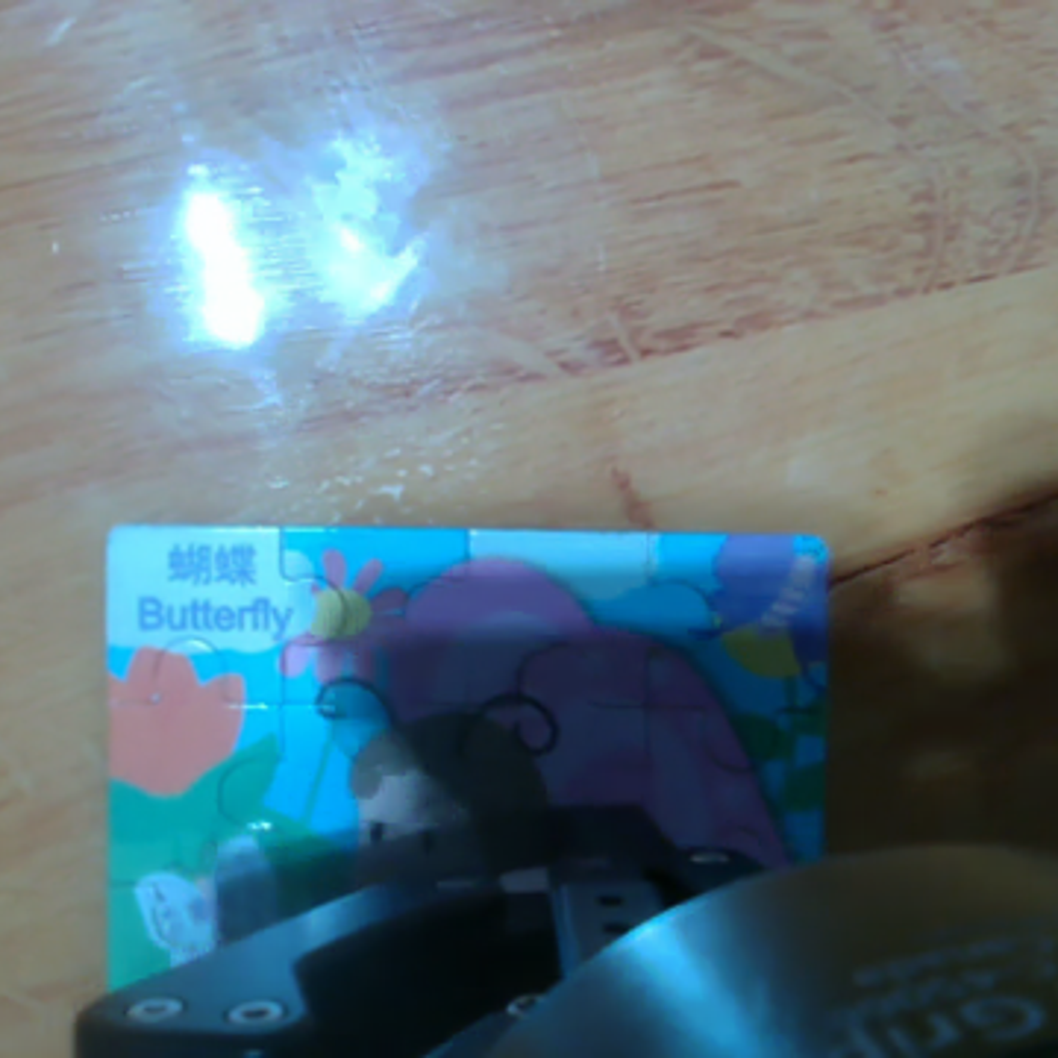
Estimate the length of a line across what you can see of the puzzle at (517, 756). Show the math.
Actual size ≈ 12.1 cm
Endpoints: (110, 756), (824, 756)
Size in pixels = 824 - 110 = 714 px
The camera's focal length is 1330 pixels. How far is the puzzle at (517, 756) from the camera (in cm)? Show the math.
Depth = focal length × actual size / size in pixels = 1330 × 12.1 / 714 = 22.5 cm
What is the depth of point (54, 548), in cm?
22.4
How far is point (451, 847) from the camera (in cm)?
22.5
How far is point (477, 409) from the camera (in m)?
0.224
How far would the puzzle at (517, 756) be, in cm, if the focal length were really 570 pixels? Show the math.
Depth = focal length × actual size / size in pixels = 570 × 12.1 / 714 = 9.7 cm
